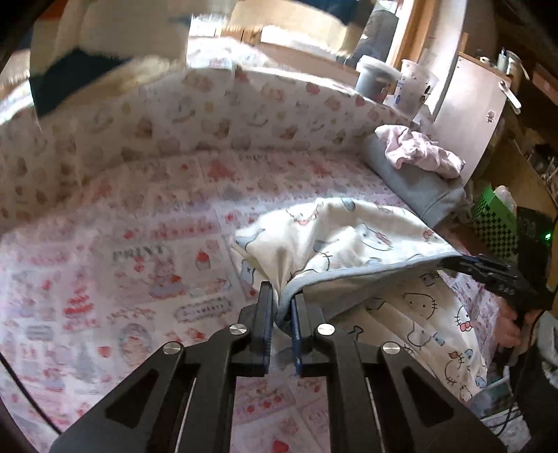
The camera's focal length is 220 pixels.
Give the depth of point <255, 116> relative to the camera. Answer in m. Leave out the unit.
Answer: 0.309
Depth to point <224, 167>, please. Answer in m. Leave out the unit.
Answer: 0.294
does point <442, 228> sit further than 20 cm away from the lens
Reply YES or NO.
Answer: YES
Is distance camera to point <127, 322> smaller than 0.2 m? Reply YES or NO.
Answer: YES
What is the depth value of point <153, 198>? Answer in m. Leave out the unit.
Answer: 0.216
